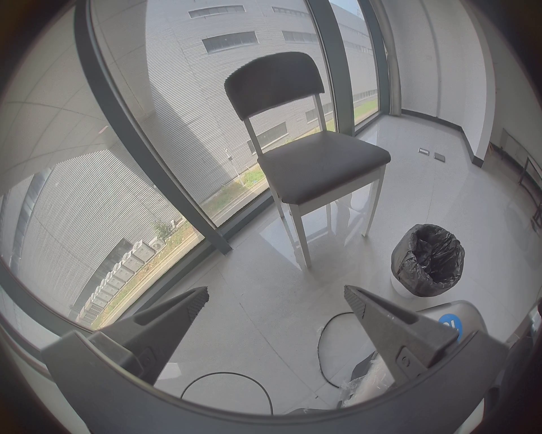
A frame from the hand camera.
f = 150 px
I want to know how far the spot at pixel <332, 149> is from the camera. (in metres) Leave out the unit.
0.436
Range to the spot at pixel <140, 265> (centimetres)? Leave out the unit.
65.6
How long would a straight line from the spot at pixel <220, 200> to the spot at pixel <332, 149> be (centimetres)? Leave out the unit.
67.8
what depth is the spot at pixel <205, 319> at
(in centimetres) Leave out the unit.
61.3
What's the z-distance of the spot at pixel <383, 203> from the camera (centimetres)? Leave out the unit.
74.6
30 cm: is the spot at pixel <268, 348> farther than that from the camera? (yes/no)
Yes.
